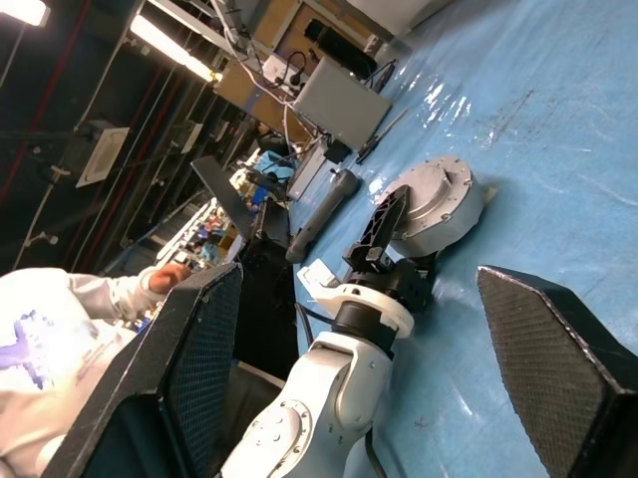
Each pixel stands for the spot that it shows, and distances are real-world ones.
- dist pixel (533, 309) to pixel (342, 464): 8.5 inches
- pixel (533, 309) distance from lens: 3.1 inches
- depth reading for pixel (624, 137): 9.1 inches
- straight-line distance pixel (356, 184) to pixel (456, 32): 12.7 inches
